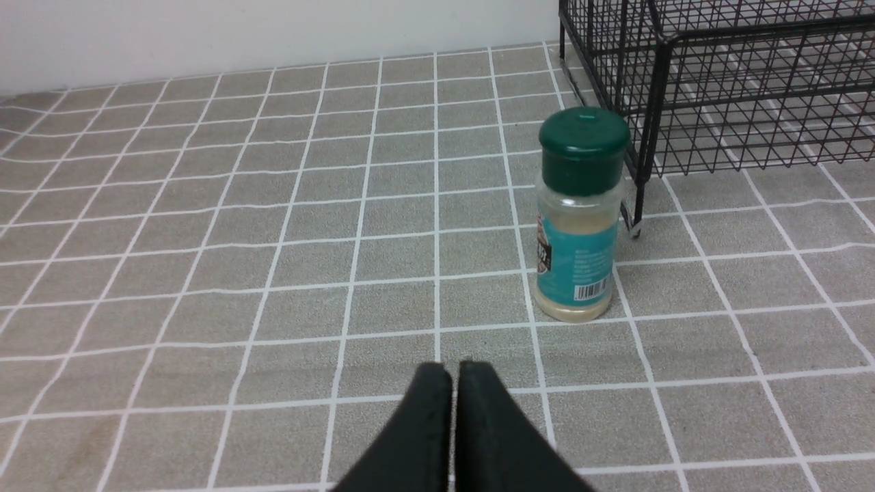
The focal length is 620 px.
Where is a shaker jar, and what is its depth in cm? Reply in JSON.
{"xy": [581, 218], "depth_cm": 26.9}
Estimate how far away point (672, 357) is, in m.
0.290
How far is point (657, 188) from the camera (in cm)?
38.9
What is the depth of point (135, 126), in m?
0.502
